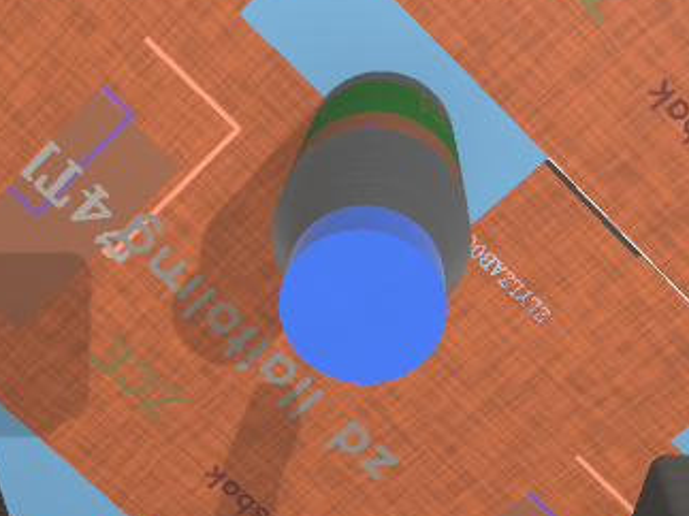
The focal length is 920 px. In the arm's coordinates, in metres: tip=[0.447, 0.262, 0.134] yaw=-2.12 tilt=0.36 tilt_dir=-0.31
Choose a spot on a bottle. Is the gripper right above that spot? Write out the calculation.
Bottle: pixel (372, 231)
Spot straight below the gripper: (350, 281)
Gap right in the picture ≈ 0.004 m
Gap up in the picture ≈ 0.009 m
Picture right, in the arm's axes = (cos(yaw), sin(yaw)) = (cos(-2.12), sin(-2.12)) = (-0.522, -0.853)
Picture up, in the arm's axes = (-sin(yaw), cos(yaw)) = (0.853, -0.522)
Move = gap right × picture right + gap up × picture up = 0.004 × (-0.522, -0.853) + 0.009 × (0.853, -0.522) = (0.006, -0.008) m
New position = tip + move = (0.447, 0.262) + (0.006, -0.008) = (0.453, 0.254) m
Length of the move = √(0.006² + (-0.008)²) = 0.010 m
Lined up (within 0.02 m)? 0.010 < 0.02, so yes
